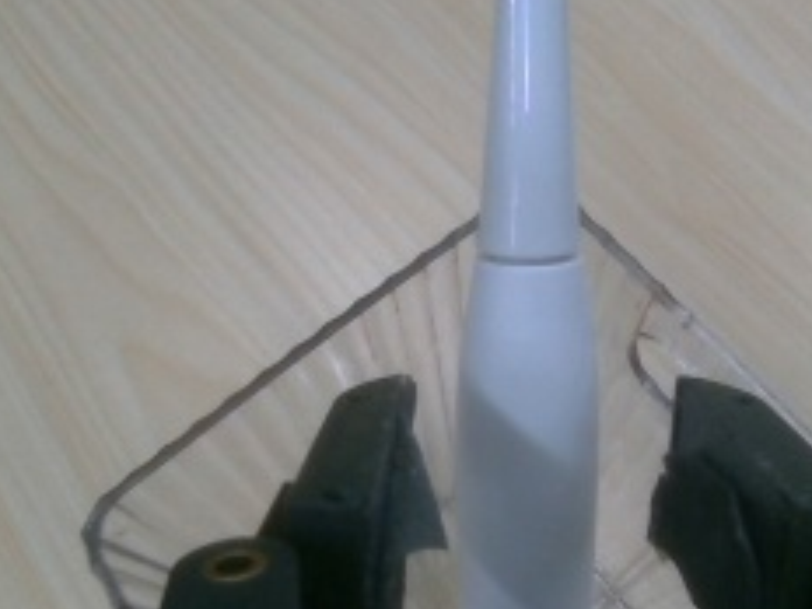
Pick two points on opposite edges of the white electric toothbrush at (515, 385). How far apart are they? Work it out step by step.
Real span ≈ 1.7 cm
Edges: (460, 385), (596, 385)
Span in pixels = 596 - 460 = 136 px
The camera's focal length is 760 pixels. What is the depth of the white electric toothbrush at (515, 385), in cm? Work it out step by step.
Depth = focal length * real span / span in pixels = 760 * 1.7 / 136 = 9.5 cm
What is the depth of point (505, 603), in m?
0.120
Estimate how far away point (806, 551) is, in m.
0.072
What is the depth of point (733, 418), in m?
0.092
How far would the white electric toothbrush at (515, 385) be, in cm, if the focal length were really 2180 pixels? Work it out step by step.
Depth = focal length * real span / span in pixels = 2180 * 1.7 / 136 = 27.2 cm
